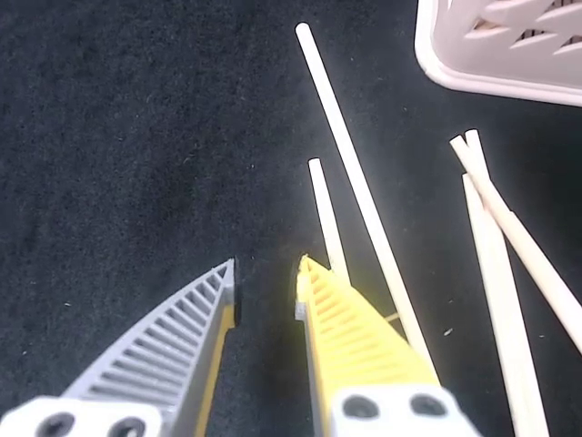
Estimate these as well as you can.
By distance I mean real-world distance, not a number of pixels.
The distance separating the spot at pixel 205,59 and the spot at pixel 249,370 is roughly 12 centimeters.
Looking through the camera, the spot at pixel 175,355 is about 9 centimeters away.
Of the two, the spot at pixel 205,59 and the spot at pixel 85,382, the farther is the spot at pixel 205,59.
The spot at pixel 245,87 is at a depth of 17 centimeters.
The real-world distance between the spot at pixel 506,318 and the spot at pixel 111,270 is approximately 15 centimeters.
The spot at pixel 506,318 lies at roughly 15 centimeters from the camera.
